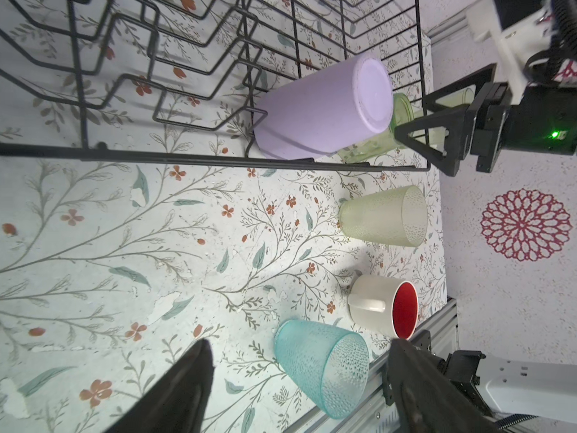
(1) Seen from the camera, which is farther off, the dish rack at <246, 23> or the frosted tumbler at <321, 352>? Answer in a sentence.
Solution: Of the dish rack at <246, 23> and the frosted tumbler at <321, 352>, the one sitting further away is the dish rack.
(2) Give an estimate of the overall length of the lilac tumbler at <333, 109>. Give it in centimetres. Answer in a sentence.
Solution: Measured along its longest side, the lilac tumbler at <333, 109> is about 14.5 cm.
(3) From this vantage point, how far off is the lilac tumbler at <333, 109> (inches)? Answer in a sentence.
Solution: The range from the camera to the lilac tumbler at <333, 109> is 7.9 in.
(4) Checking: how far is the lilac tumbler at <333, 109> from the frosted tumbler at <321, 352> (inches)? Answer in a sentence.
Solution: Between the lilac tumbler at <333, 109> and the frosted tumbler at <321, 352>, the distance is 8.4 in.
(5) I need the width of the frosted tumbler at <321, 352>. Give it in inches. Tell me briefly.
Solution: The frosted tumbler at <321, 352> has a width of 3.0 in.
